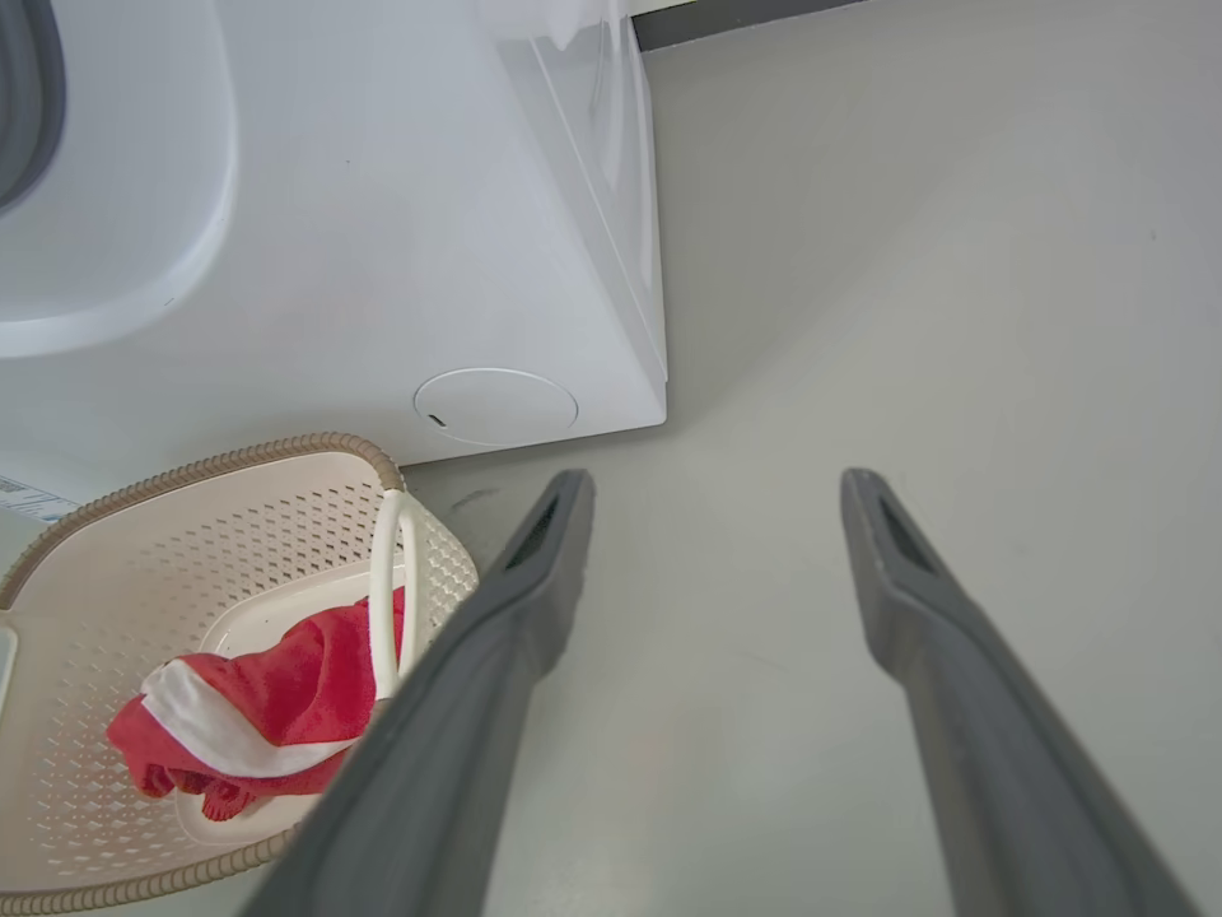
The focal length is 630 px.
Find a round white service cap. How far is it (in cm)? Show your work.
Position in the image: (494, 405)
Edges: (414, 408), (577, 408)
Size in pixels = 577 - 414 = 163 px
Actual size ≈ 11.5 cm
Distance from the camera = focal length × actual size / size in pixels = 630 × 11.5 / 163 = 44.4 cm
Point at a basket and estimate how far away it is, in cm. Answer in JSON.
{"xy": [60, 636], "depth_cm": 42.0}
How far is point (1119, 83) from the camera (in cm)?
60.7
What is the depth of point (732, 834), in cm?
39.5
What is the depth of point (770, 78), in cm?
71.4
